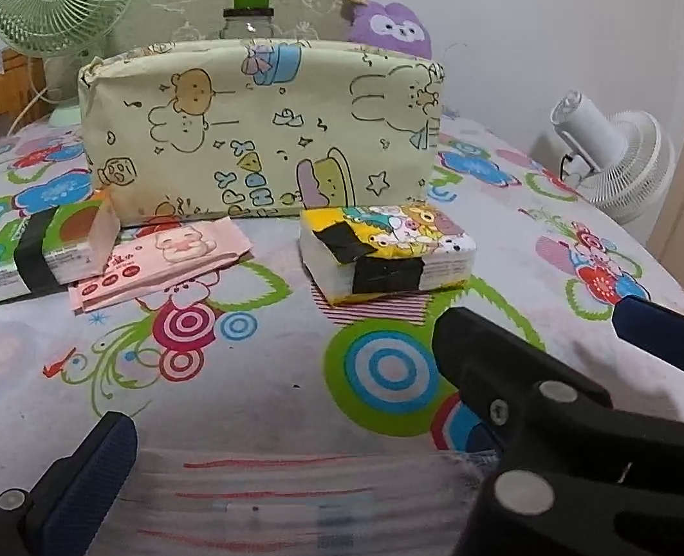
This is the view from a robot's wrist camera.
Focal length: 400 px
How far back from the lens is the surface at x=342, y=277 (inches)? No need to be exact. 6 inches
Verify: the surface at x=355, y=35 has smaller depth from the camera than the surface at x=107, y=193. no
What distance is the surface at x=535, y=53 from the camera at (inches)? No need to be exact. 27 inches
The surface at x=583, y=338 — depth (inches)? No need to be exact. 7 inches
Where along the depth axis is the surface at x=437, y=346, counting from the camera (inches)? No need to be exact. 4 inches
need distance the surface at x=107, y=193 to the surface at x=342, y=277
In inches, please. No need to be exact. 5 inches
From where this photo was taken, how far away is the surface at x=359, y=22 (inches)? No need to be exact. 22 inches
